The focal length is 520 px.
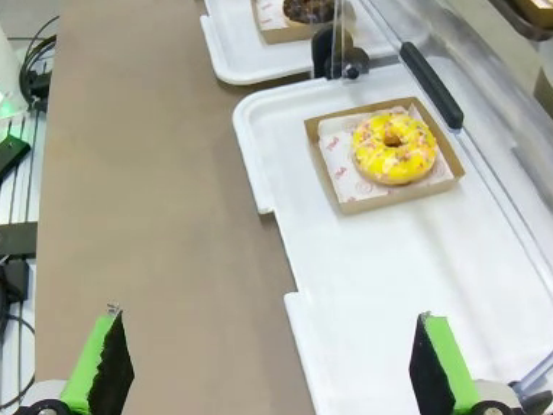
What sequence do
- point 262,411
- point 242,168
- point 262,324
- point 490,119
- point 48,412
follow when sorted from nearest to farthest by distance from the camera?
point 48,412 → point 490,119 → point 262,411 → point 262,324 → point 242,168

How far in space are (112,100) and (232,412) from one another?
0.466 metres

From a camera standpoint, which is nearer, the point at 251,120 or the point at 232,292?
the point at 232,292

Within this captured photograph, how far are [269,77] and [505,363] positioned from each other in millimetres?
447

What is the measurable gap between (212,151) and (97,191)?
0.482 ft

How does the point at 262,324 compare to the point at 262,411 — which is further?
the point at 262,324

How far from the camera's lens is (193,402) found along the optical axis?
44.9 cm

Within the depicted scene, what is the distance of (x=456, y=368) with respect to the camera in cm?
11.1

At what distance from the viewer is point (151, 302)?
1.680 feet

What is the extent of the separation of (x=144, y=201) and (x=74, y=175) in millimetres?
111

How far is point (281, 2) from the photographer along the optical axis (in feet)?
2.571

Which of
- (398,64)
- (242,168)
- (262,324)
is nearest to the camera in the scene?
(262,324)

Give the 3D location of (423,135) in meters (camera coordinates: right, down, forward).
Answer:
(0.164, -0.079, 0.567)

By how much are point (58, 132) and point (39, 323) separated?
0.943ft

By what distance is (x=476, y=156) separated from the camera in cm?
34.1

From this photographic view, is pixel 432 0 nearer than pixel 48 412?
No

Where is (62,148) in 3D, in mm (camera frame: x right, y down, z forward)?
(-283, -77, 656)

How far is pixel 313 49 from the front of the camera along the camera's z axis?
0.641 m

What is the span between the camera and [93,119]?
684mm

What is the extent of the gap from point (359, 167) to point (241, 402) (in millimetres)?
278

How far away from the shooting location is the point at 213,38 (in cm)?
72.6

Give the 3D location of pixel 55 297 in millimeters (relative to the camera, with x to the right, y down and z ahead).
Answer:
(-234, 98, 522)

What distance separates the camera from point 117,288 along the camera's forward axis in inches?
20.68
